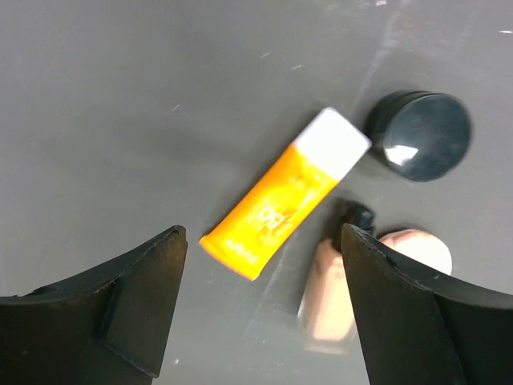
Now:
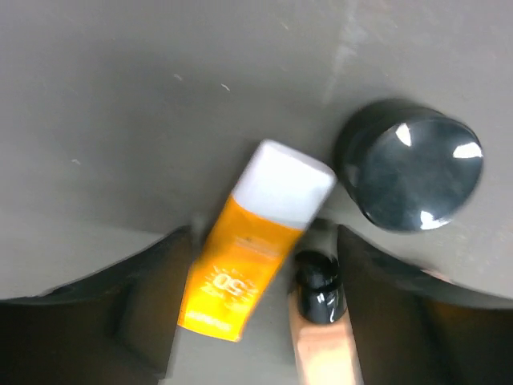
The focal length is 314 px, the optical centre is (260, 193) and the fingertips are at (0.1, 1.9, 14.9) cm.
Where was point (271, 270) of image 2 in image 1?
[308, 210]
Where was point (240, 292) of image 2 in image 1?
[276, 225]
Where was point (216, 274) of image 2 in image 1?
[263, 207]
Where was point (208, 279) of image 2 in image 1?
[254, 211]
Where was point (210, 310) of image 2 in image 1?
[246, 240]
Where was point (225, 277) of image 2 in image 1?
[269, 210]
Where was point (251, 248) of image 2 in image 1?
[297, 188]
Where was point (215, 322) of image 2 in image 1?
[245, 254]
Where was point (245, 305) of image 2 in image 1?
[277, 239]
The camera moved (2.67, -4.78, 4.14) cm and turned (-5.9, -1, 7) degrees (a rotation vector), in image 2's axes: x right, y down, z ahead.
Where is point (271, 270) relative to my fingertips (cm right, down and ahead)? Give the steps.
Match in image 1: (308, 210)
Lens distortion: small
Without the rotation = (308, 210) rotated by (5.9, 1, -7) degrees = (313, 171)
Shift in y = 171 - 270 = -99 px
Pixels from centre = 171 - 193 = -22 px
Depth = (focal length · move down - pixels from centre · move ahead) / shift = (314 · (-4.78) - (-22) · 4.14) / (-99) = (-1500.92 - (-91.08)) / (-99) = -1409.84 / (-99) = 14.2 cm
Right of the camera = (x - centre x) · depth / focal length = (271 - 260) · 14.2 / 314 = 0.5 cm
Down from the camera = (y - centre y) · depth / focal length = (270 - 193) · 14.2 / 314 = 3.5 cm
From the fingertips = (right, down, depth) - fingertips = (0.5, 3.5, 14.2) - (0.1, 1.9, 14.9) = (0.4, 1.6, -0.7) cm
Between the fingers? yes
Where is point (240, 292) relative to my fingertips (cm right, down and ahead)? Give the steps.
Match in image 1: (276, 225)
Lens distortion: small
Without the rotation = (276, 225) rotated by (5.9, 1, -7) degrees = (283, 190)
Shift in y = 190 - 292 = -102 px
Pixels from centre = 190 - 193 = -3 px
Depth = (focal length · move down - pixels from centre · move ahead) / shift = (314 · (-4.78) - (-3) · 4.14) / (-102) = (-1500.92 - (-12.42)) / (-102) = -1488.5 / (-102) = 14.6 cm
Right of the camera = (x - centre x) · depth / focal length = (240 - 260) · 14.6 / 314 = -0.9 cm
Down from the camera = (y - centre y) · depth / focal length = (292 - 193) · 14.6 / 314 = 4.6 cm
From the fingertips = (right, down, depth) - fingertips = (-0.9, 4.6, 14.6) - (0.1, 1.9, 14.9) = (-1.0, 2.7, -0.3) cm
Between the fingers? maybe
